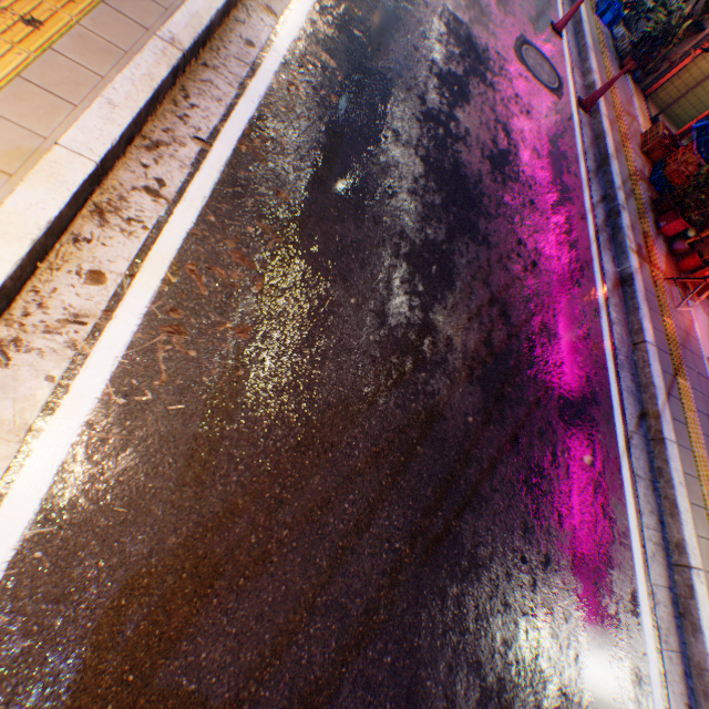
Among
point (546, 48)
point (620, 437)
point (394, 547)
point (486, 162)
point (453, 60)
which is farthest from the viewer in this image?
point (546, 48)

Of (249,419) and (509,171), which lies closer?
(249,419)

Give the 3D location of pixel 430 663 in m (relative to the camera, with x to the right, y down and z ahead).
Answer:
(0.51, 2.09, 2.40)

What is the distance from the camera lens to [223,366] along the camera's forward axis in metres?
2.40

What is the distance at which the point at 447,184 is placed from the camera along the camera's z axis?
432 centimetres

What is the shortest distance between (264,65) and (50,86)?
2012 mm

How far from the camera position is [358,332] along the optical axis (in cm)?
300

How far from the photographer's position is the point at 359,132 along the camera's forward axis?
3877 millimetres

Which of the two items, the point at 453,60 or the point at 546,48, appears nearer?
the point at 453,60

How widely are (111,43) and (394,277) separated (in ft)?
9.05

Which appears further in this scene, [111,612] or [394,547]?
[394,547]

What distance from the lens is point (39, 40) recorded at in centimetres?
232

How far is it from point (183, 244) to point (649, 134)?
10.3 metres

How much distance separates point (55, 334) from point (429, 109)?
493 centimetres

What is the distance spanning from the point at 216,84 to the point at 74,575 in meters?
3.76

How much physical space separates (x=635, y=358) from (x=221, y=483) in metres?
5.56

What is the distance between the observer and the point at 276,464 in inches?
92.7

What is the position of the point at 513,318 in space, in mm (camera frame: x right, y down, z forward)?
(1824, -413, 4066)

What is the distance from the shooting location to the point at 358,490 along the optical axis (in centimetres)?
256

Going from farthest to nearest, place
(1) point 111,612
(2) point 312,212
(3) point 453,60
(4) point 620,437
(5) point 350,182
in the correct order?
(3) point 453,60
(4) point 620,437
(5) point 350,182
(2) point 312,212
(1) point 111,612

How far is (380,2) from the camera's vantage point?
5027 mm

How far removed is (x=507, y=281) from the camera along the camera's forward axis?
4.25 metres

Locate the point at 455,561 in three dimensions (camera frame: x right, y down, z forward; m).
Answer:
(0.78, 1.59, 2.73)
